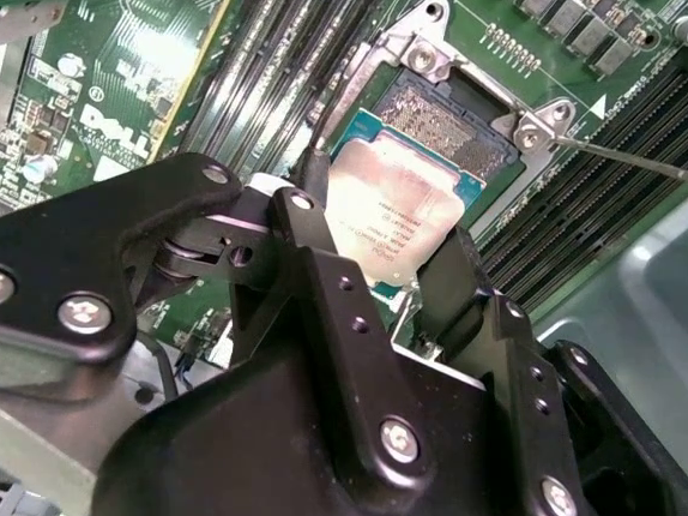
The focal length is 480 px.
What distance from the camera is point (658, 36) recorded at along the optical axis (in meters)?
0.146

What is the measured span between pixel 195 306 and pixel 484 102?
0.153 meters

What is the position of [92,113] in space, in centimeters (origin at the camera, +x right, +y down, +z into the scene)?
(-9.2, -5.3, 17.2)

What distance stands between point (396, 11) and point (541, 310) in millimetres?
137

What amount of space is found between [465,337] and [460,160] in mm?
74

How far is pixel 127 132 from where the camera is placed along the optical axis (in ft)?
0.575

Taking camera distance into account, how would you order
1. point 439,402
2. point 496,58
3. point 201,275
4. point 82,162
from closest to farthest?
point 439,402, point 201,275, point 496,58, point 82,162

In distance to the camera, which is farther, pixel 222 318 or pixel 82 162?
pixel 222 318

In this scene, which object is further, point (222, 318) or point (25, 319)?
point (222, 318)

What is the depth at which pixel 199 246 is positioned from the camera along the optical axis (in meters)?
0.105

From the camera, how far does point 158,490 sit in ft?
0.170

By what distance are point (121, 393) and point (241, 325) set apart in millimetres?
42

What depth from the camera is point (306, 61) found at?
0.510ft

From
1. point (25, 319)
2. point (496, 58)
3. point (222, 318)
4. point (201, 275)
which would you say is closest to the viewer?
point (25, 319)

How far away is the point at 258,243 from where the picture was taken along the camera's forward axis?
0.109m

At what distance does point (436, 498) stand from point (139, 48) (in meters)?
0.161

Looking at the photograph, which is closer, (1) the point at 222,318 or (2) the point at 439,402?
(2) the point at 439,402

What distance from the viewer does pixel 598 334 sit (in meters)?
0.185

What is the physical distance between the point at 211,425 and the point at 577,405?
86 mm

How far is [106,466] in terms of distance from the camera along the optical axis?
5.7 cm

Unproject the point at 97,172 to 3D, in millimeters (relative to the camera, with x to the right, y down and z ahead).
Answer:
(-97, -34, 185)

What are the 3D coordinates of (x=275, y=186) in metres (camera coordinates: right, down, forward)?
(-0.018, -0.019, 0.124)

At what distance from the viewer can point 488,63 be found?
0.154 metres
